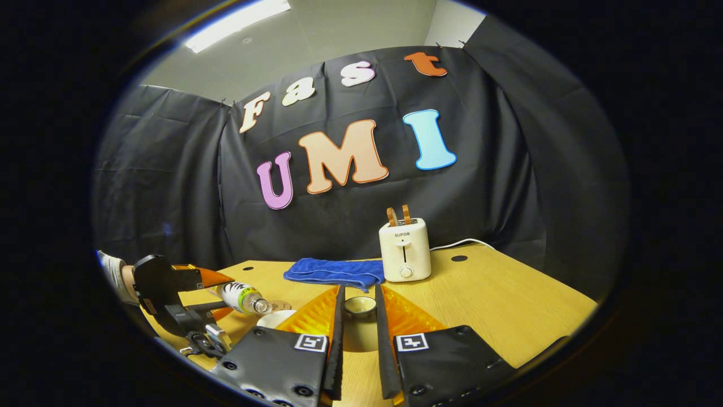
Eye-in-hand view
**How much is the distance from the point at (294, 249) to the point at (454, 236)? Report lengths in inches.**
About 31.2 inches.

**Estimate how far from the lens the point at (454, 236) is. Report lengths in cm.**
I'd estimate 64.4 centimetres.

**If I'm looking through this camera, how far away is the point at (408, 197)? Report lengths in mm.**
Looks like 748 millimetres.

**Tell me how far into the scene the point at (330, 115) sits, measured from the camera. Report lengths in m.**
Somewhere near 0.878 metres.

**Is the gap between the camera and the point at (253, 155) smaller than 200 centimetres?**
Yes

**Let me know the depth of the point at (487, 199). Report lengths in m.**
Its depth is about 0.576 metres.

